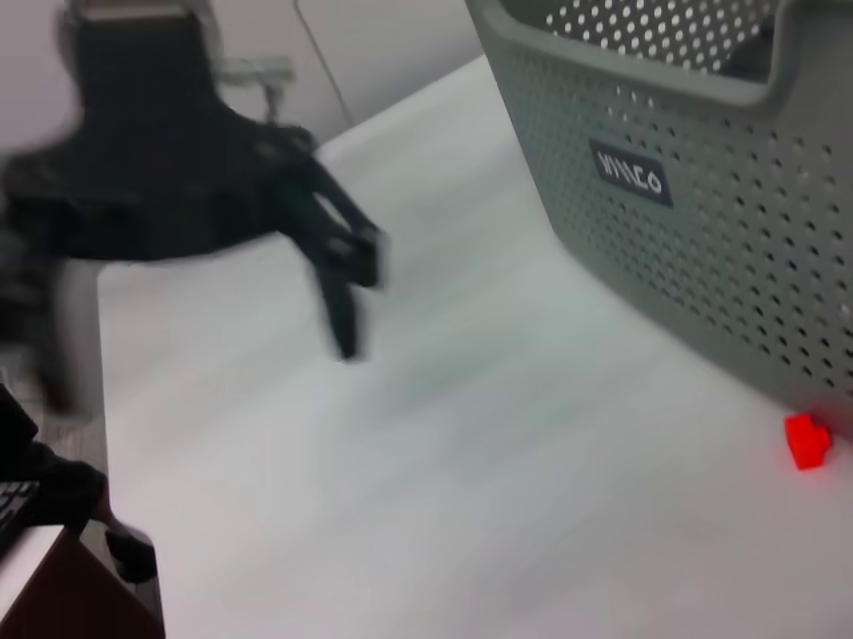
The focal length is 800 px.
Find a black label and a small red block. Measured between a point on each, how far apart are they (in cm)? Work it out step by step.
Black label: at (632, 172), depth ≈ 34.0 cm
Small red block: at (809, 439), depth ≈ 32.0 cm
Gap in the image plane ≈ 12.7 cm
Depth gap = 34.0 - 32.0 = 2.0 cm
Distance = √(gap in the image plane² + depth gap²) = √(12.7² + 2.0²) = 12.9 cm
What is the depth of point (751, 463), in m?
0.336
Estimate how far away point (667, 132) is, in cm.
29.7
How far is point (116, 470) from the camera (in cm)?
51.6
